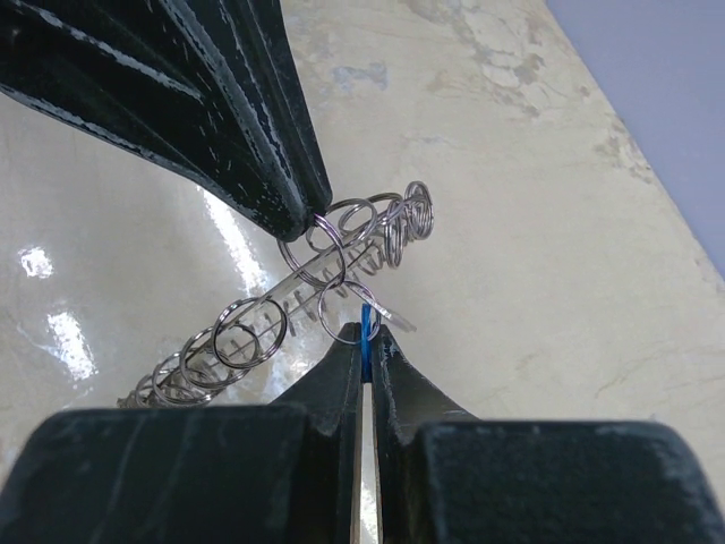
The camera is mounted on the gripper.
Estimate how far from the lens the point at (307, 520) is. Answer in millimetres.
47 millimetres
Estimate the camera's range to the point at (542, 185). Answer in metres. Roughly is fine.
0.44 metres
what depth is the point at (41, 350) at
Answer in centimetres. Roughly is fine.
30 centimetres
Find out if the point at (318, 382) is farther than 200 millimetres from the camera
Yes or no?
no
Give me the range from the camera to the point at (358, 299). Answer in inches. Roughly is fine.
14 inches
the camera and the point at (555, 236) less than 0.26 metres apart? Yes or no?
no
